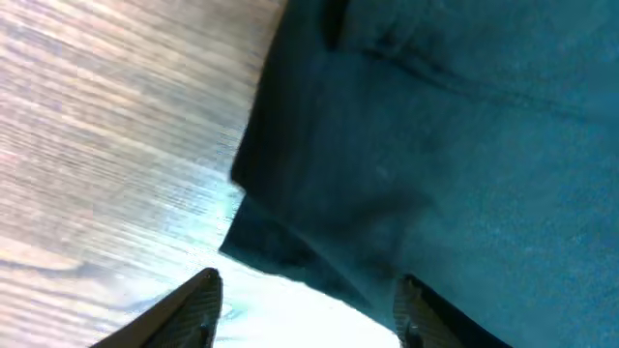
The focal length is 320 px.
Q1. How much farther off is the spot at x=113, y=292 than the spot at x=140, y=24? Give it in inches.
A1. 1.7

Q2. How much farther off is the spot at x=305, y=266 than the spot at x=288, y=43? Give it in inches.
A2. 1.3

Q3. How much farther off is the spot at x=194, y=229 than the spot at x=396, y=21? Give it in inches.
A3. 1.2

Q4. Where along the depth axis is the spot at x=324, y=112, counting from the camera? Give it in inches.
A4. 4.5

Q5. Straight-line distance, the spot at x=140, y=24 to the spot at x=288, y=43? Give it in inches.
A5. 2.0

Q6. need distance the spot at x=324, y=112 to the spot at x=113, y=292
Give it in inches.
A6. 5.0

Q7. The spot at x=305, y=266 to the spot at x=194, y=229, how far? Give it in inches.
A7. 1.9

